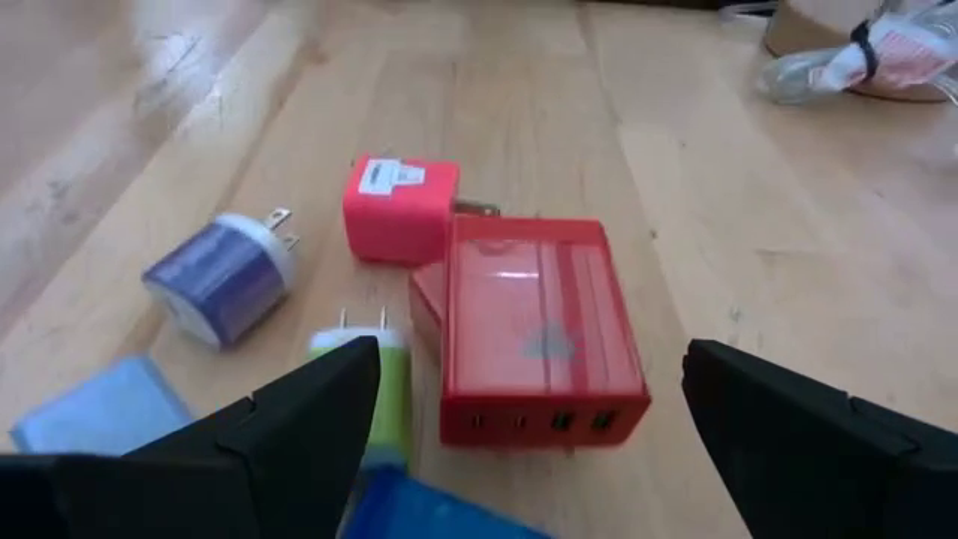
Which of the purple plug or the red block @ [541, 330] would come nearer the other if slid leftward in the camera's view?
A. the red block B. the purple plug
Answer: A.
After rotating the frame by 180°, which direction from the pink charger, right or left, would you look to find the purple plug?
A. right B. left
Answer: A.
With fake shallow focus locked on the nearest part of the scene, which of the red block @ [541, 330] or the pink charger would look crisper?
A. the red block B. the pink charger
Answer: A.
